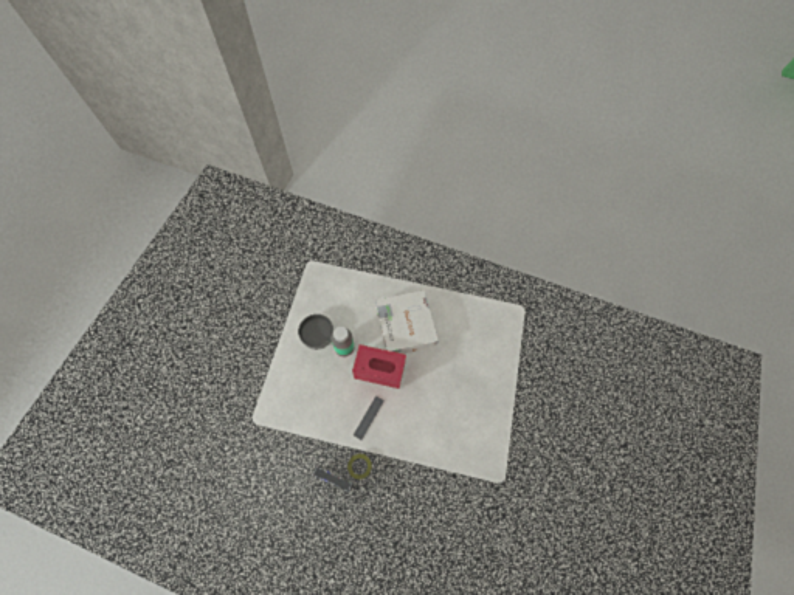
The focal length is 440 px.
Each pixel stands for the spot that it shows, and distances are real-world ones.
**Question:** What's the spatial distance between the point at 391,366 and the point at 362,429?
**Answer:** 148mm

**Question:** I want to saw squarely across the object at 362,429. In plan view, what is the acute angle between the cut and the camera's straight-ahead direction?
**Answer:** 61 deg

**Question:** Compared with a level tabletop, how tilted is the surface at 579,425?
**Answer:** 0 deg

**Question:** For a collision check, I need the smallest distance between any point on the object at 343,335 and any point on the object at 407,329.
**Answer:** 68mm

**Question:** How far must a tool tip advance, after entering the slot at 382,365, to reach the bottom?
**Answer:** 28mm

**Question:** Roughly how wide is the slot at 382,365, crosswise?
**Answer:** 26mm

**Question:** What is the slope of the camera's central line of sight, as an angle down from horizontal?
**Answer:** 66 deg

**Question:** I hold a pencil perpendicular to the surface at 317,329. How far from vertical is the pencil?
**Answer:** 1 deg

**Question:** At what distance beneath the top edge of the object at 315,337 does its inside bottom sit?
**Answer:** 24mm

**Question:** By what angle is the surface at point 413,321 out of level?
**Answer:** 0 deg

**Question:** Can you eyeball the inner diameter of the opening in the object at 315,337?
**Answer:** 77mm

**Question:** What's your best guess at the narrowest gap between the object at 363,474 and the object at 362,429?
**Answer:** 27mm

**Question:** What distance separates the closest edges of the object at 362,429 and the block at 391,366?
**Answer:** 26mm

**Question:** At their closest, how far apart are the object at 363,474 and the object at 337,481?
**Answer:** 11mm

